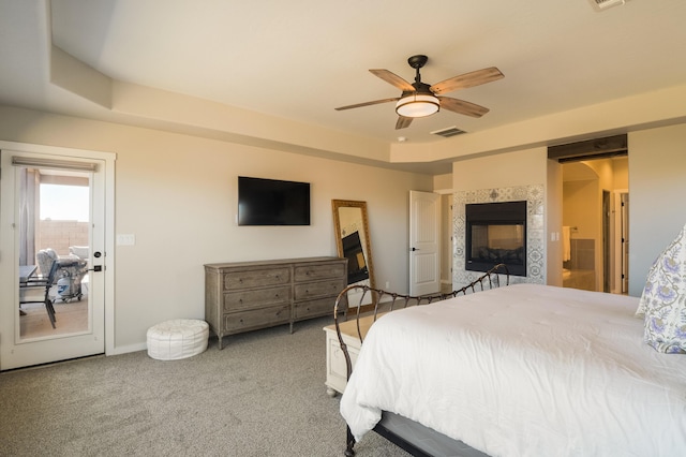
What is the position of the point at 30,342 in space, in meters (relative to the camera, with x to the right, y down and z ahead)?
(-2.98, 1.09, 3.31)

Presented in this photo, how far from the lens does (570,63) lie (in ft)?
9.65

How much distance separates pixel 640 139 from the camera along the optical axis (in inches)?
156

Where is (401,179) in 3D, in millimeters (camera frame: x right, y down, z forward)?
(1082, -904, 6426)

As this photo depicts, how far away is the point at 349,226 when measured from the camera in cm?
558

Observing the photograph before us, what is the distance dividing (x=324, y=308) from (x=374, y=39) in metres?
3.28

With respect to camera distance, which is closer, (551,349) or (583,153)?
(551,349)

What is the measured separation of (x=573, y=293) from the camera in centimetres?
272

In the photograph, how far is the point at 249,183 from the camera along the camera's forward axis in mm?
4438

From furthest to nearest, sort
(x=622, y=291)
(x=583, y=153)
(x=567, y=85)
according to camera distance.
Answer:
(x=622, y=291)
(x=583, y=153)
(x=567, y=85)

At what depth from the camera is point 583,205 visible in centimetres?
664

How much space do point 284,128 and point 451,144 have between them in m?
2.58

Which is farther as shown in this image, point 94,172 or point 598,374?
point 94,172

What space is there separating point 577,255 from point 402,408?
263 inches

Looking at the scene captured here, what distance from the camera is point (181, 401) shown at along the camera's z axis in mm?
2656

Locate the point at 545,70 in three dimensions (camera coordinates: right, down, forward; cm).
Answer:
(179, -140, 306)

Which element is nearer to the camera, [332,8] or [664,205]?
[332,8]

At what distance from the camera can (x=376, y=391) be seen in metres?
1.75

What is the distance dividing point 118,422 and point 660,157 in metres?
5.68

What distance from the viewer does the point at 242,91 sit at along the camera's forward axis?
3533mm

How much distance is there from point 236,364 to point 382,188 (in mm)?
3818

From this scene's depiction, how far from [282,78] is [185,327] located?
8.97ft

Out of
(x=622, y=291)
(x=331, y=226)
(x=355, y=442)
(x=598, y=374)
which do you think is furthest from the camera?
(x=622, y=291)
